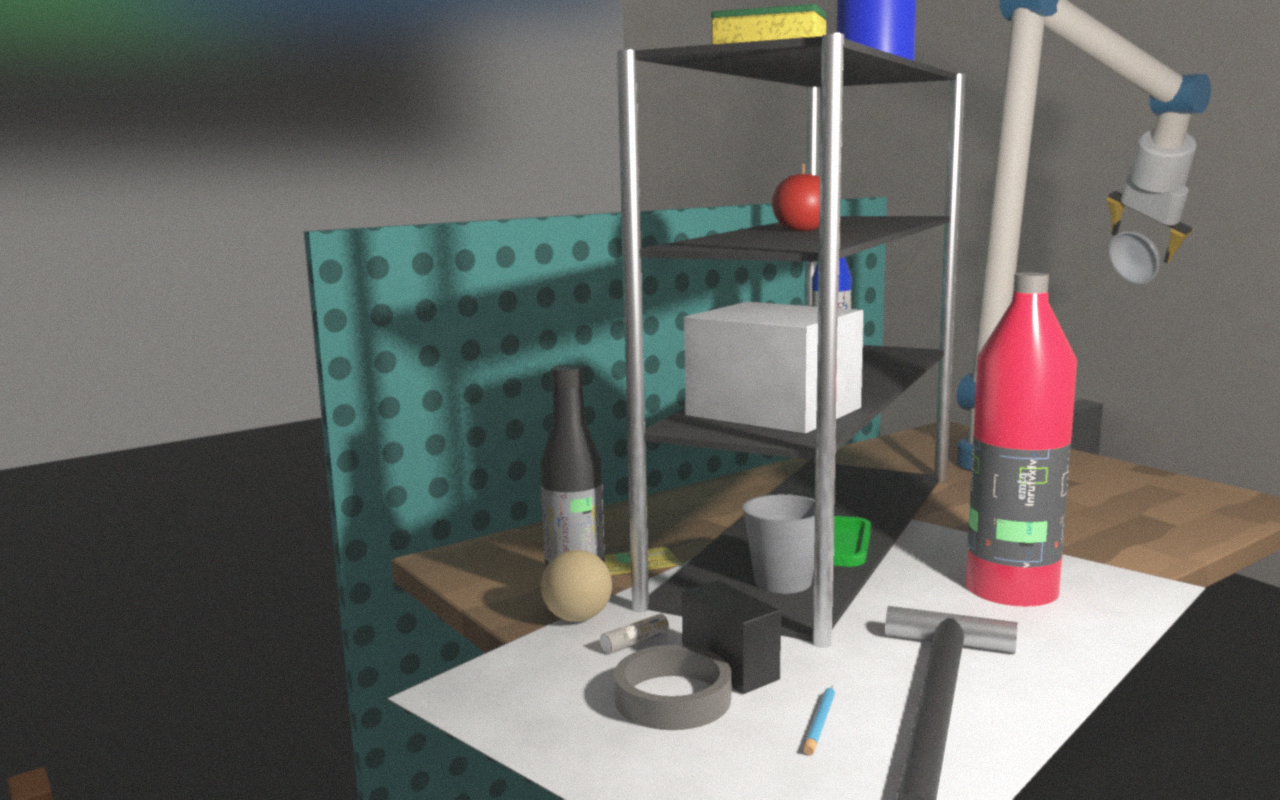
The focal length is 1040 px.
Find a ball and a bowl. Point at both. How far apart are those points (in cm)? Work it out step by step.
Ball: at (576, 585), depth ≈ 94.4 cm
Bowl: at (1134, 257), depth ≈ 159.5 cm
Offset in the image plane ≈ 90.6 cm
Depth offset = 159.5 - 94.4 = 65.1 cm
Straight-line distance = √(offset in the image plane² + depth offset²) = √(90.6² + 65.1²) = 111.6 cm
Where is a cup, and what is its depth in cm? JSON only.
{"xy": [781, 541], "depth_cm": 99.3}
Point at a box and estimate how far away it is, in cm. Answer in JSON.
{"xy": [734, 632], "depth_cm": 83.4}
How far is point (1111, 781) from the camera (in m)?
2.110
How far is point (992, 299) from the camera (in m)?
1.366
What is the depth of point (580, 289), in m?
1.401
